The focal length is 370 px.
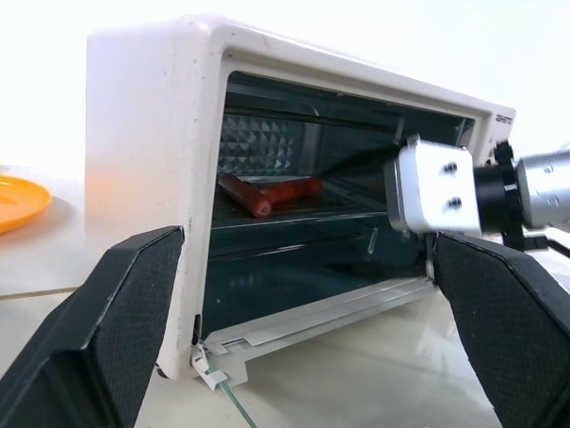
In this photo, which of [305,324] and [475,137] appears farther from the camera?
[475,137]

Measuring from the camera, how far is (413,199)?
20.0cm

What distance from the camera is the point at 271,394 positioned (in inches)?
9.42

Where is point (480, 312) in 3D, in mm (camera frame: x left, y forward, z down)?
(-42, 80, 22)

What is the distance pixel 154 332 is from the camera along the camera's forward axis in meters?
0.082

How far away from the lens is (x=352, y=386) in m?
0.255

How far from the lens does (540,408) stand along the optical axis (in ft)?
0.205

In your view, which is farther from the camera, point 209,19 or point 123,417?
point 209,19

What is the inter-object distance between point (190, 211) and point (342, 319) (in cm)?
13.4

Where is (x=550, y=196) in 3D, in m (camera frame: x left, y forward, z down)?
(-0.144, 0.200, -0.009)

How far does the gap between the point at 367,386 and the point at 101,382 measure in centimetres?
23.6

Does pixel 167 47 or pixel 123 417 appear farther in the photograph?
pixel 167 47

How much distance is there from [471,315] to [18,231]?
1.452ft

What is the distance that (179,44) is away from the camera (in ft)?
0.539

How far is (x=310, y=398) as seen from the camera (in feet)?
0.790

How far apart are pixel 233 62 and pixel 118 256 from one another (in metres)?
0.117

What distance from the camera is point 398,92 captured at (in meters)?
0.219
